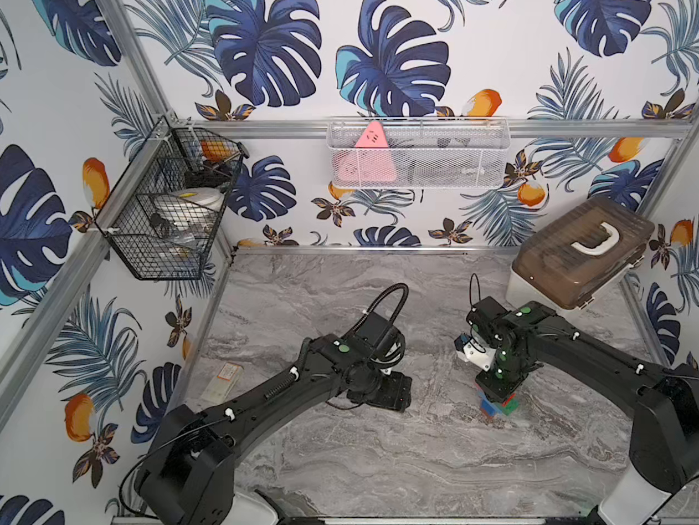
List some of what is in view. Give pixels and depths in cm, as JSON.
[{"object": "white wire shelf basket", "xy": [429, 152], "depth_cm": 103.5}, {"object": "brown lidded storage box", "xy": [579, 257], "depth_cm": 92.7}, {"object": "black wire basket", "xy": [162, 220], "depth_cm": 84.0}, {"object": "pink triangle object", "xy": [365, 162], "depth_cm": 89.9}, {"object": "white object in basket", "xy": [191, 210], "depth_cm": 81.7}]
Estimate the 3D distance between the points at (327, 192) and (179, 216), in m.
0.404
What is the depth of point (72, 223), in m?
0.687
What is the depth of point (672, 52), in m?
0.843
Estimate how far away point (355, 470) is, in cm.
84.7
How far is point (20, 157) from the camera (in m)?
0.596
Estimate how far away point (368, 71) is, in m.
0.869
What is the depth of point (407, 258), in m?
1.224
